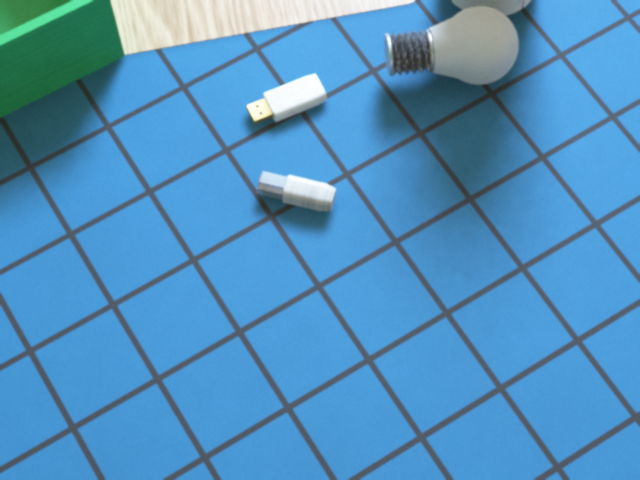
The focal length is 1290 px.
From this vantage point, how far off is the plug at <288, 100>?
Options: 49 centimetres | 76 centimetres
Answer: 76 centimetres
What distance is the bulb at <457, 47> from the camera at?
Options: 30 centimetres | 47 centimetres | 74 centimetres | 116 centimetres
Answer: 74 centimetres
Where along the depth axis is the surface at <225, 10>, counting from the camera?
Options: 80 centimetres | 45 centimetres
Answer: 80 centimetres
